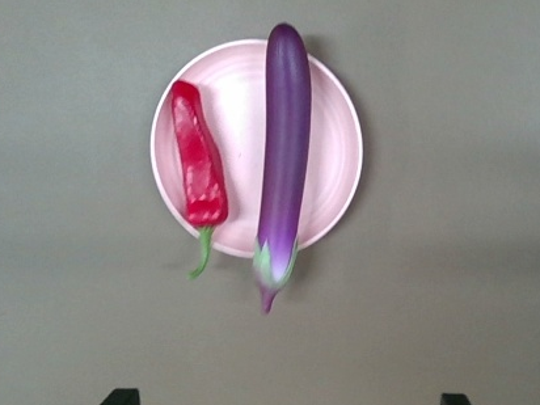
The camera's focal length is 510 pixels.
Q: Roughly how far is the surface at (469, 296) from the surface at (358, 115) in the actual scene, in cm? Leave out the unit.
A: 20.9
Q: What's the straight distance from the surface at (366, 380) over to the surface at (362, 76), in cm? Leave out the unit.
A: 30.7
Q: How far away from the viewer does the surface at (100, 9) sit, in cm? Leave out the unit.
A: 50.9
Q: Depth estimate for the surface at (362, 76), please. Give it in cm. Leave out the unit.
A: 47.2
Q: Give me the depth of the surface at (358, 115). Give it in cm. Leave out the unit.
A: 47.8
